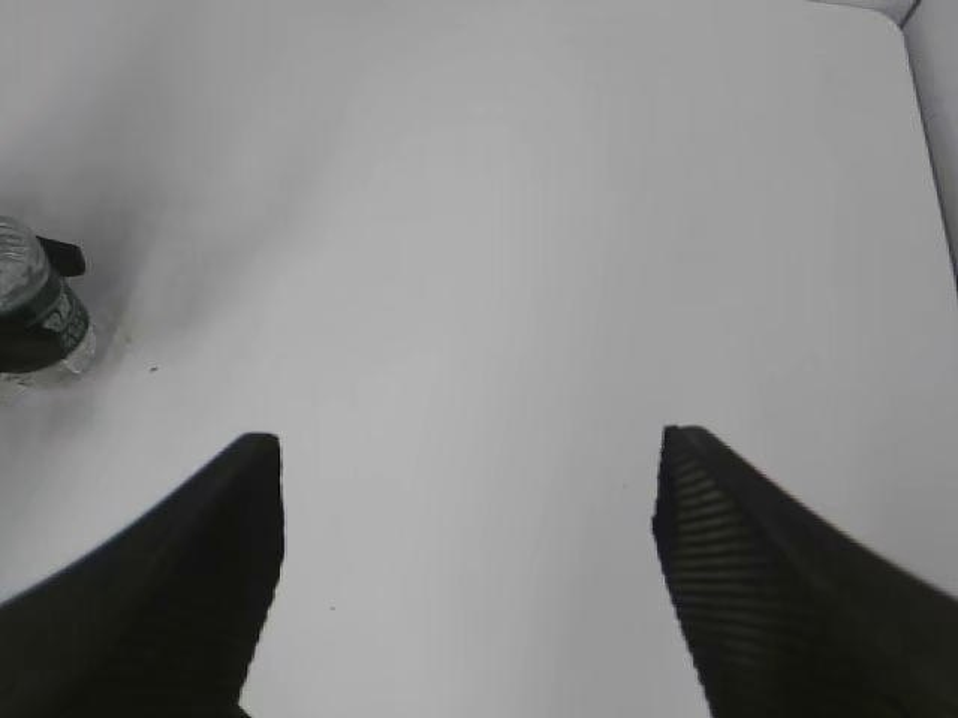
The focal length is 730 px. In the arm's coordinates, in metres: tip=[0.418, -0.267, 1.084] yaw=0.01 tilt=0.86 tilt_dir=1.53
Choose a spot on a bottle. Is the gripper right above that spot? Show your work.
Bottle: at (38, 299)
Going straight down, the gripper lands at: (435, 617)
Offset right in the image ≈ -0.201 m
Offset up in the image ≈ 0.145 m
Image right, in the arm's axes = (cos(yaw), sin(yaw)) = (cos(0.01), sin(0.01)) = (1.000, 0.010)
Image up, in the arm's axes = (-sin(yaw), cos(yaw)) = (-0.010, 1.000)
Move = offset right * image right + offset up * image up = -0.201 * (1.000, 0.010) + 0.145 * (-0.010, 1.000) = (-0.202, 0.143) m
New position = tip + move = (0.418, -0.267) + (-0.202, 0.143) = (0.216, -0.124) m
Distance to move = sqrt((-0.202)^2 + 0.143^2) = 0.247 m
Lined up (within 0.02 m)? 0.247 >= 0.02, so no
